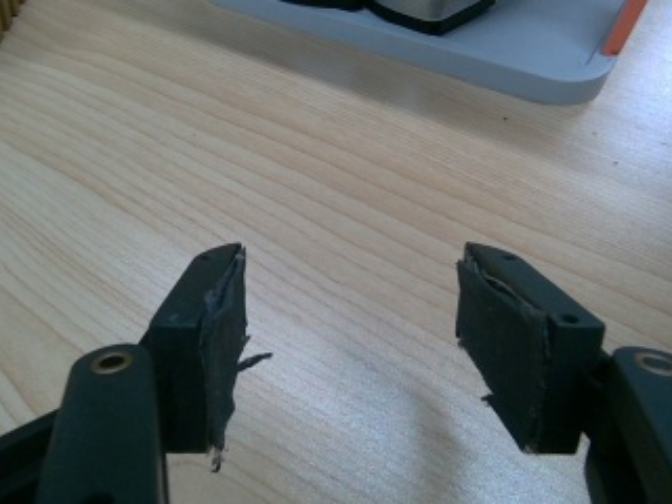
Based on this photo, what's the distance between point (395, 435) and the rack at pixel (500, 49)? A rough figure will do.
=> 19 centimeters
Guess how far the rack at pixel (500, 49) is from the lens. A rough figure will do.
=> 22 centimeters
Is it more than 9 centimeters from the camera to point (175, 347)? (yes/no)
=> no
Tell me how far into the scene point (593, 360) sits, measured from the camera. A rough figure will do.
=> 7 centimeters
